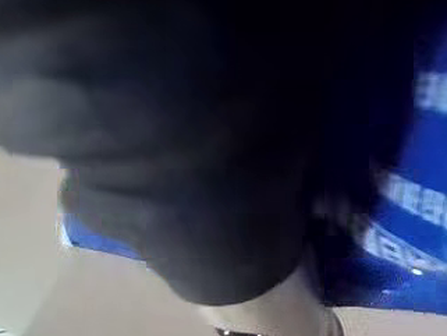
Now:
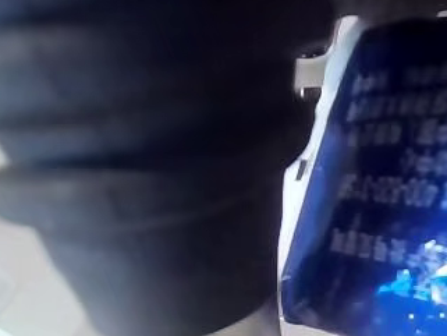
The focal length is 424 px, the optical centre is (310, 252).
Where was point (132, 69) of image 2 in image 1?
on the gripper
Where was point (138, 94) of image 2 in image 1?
on the gripper
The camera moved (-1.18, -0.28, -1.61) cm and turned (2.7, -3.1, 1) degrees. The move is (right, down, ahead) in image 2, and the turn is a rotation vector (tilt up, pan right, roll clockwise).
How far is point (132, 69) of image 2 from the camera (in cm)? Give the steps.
Match in image 1: it moves with the camera, so can't triangulate
Estimated depth ≈ 4.7 cm
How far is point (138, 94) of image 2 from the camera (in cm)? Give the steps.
Match in image 1: it moves with the camera, so can't triangulate
Estimated depth ≈ 4.9 cm
